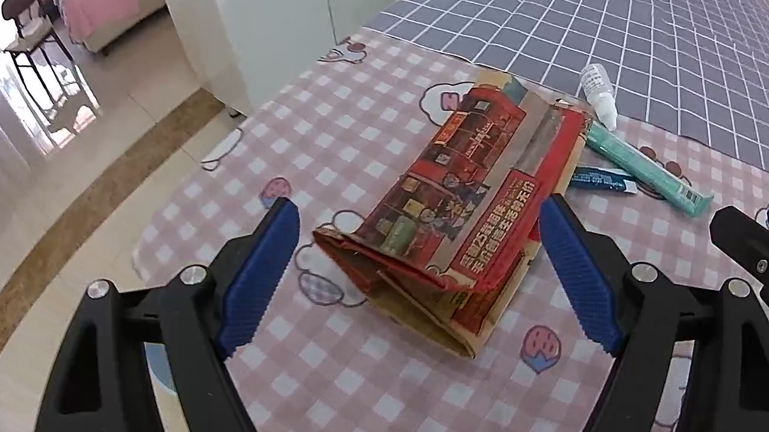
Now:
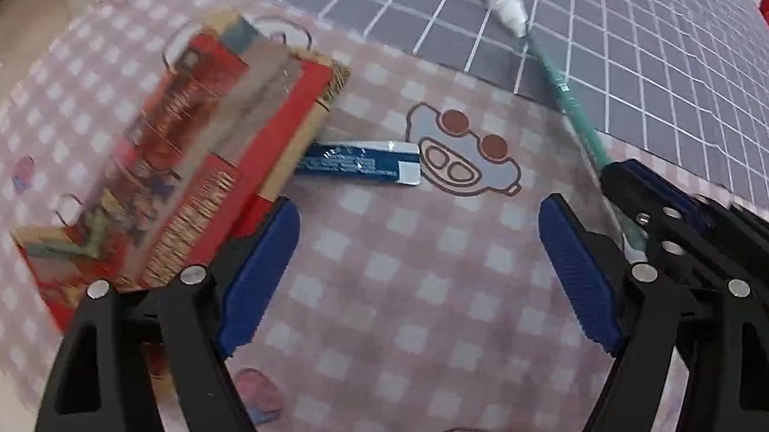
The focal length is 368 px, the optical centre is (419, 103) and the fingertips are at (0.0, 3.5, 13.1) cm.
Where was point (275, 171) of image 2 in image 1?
[560, 181]
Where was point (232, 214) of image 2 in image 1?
[536, 210]
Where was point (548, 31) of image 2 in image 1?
[690, 91]
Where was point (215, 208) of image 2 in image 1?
[524, 206]
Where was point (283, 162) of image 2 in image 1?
[564, 176]
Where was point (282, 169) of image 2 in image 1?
[564, 180]
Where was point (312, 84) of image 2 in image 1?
[573, 124]
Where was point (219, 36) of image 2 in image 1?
[501, 90]
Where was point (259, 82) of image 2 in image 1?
[535, 123]
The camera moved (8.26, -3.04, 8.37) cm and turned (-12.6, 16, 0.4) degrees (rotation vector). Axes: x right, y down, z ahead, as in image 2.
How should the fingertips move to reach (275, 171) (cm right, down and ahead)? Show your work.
Match in image 1: (560, 181)
Lens distortion: too large to triangulate
Depth ≈ 14.0 cm
Right of the camera ≈ -5.9 cm
Down from the camera ≈ 2.8 cm
From the fingertips = (right, down, depth) − fingertips = (-5.9, 2.8, 14.0) − (0.0, 3.5, 13.1) = (-5.9, -0.7, 0.9) cm
Would the fingertips close on that exact spot? no
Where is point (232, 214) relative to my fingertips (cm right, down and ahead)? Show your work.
Match in image 1: (536, 210)
Lens distortion: too large to triangulate
Depth ≈ 12.6 cm
Right of the camera ≈ -7.4 cm
Down from the camera ≈ 4.4 cm
From the fingertips = (right, down, depth) − fingertips = (-7.4, 4.4, 12.6) − (0.0, 3.5, 13.1) = (-7.4, 0.9, -0.5) cm
Would the fingertips close on that exact spot? no
